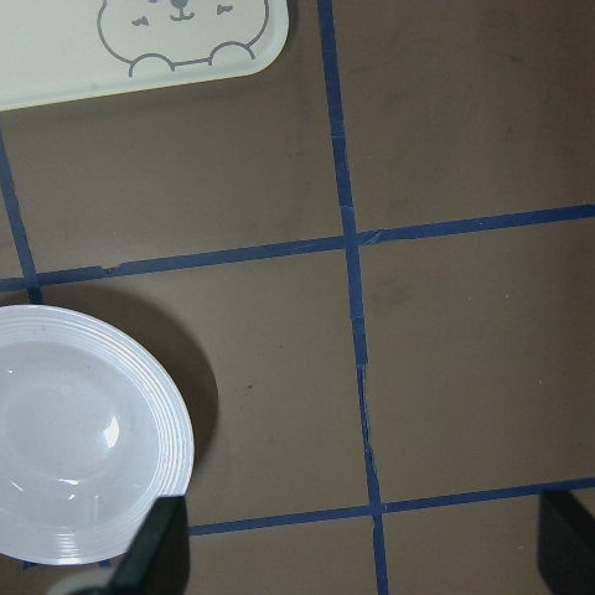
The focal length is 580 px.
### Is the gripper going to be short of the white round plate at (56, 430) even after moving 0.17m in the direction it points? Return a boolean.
True

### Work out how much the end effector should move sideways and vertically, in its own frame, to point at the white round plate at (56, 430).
Left: 22.4cm / down: 8.4cm.

